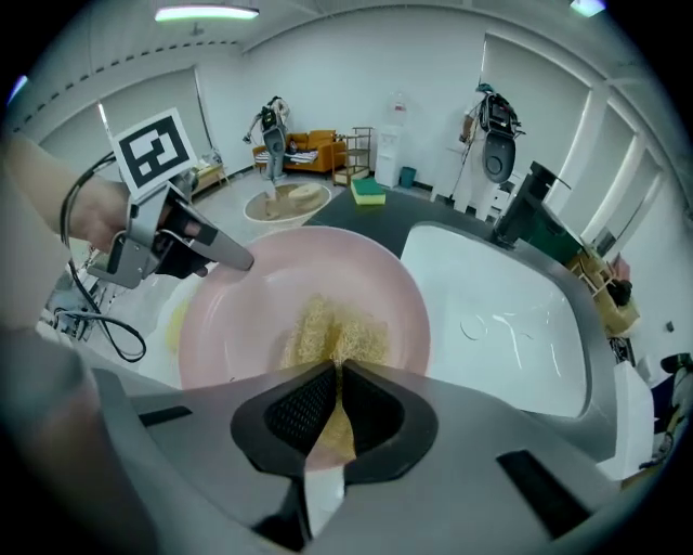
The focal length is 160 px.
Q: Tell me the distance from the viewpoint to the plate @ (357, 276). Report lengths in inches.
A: 6.7
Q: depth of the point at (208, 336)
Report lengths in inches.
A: 6.0
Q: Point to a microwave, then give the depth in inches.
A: no microwave visible
